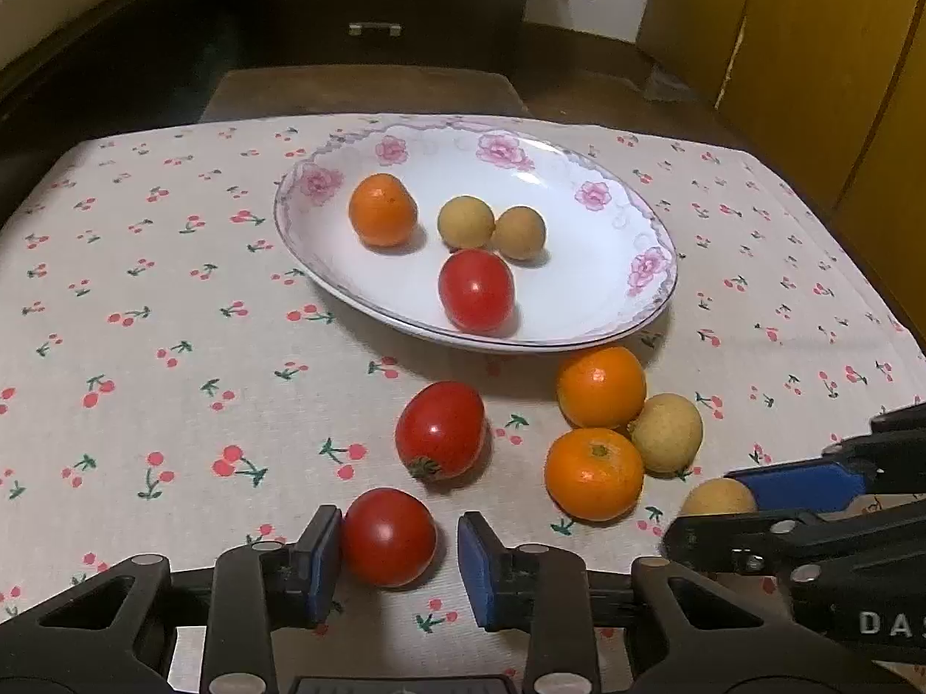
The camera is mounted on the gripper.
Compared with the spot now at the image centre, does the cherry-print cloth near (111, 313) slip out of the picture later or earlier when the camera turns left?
later
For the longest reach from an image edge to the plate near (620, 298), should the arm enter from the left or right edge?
left
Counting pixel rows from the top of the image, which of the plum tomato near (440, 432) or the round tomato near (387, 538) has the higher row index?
the round tomato
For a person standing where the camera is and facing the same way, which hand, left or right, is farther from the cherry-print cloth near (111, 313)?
right
